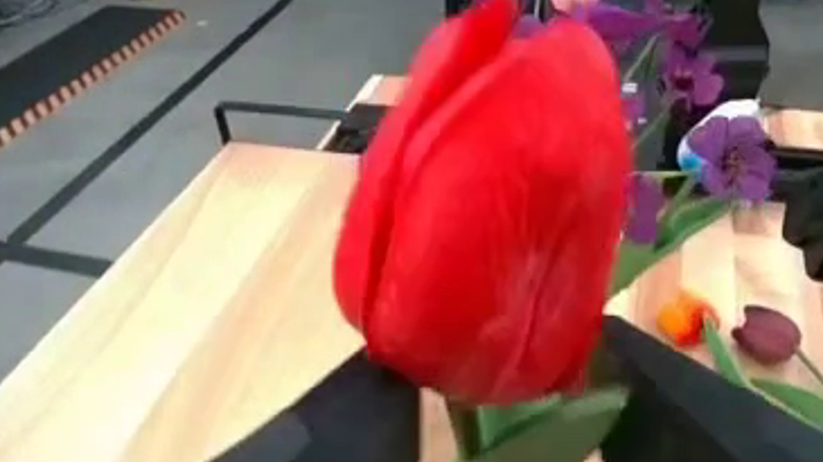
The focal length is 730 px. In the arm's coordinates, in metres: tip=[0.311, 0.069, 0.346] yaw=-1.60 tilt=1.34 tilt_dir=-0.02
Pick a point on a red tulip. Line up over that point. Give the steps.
Red tulip: pixel (485, 217)
Where the gripper would land: (511, 350)
Gap right in the image ≈ -0.005 m
Gap up in the image ≈ -0.014 m (as if seen from straight overhead; perspective puts the point's pixel above the landing spot)
Image right, in the arm's axes = (cos(yaw), sin(yaw)) = (cos(-1.60), sin(-1.60)) = (-0.029, -1.000)
Image up, in the arm's axes = (-sin(yaw), cos(yaw)) = (1.000, -0.029)
Move = gap right × image right + gap up × image up = -0.005 × (-0.029, -1.000) + (-0.014) × (1.000, -0.029) = (-0.014, 0.005) m
Target = tip + move = (0.311, 0.069) + (-0.014, 0.005) = (0.297, 0.074) m
Distance to move = √((-0.014)² + 0.005²) = 0.015 m
Lined up before moving (within 0.02 m)? 0.015 < 0.02, so yes
